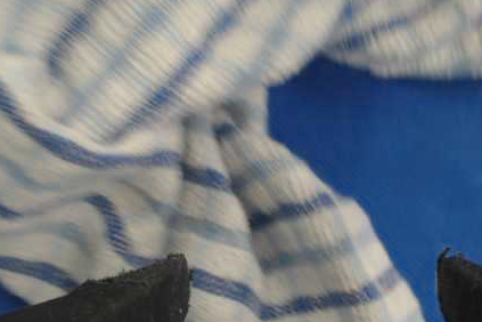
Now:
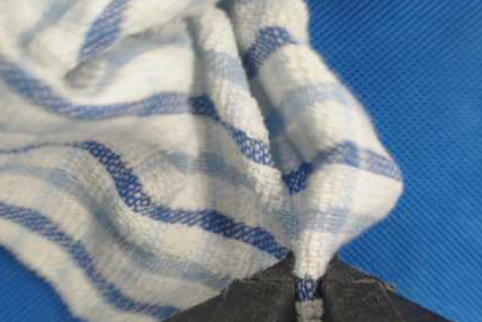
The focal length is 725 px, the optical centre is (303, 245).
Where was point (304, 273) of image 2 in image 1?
moved
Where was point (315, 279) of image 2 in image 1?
moved
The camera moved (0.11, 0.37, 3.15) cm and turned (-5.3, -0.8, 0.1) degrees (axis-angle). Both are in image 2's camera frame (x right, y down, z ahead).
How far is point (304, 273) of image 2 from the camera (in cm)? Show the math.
In image 1: it moved, so can't triangulate
Depth by eye ~ 13.0 cm
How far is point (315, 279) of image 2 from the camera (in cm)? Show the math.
In image 1: it moved, so can't triangulate
Depth by eye ~ 13.0 cm
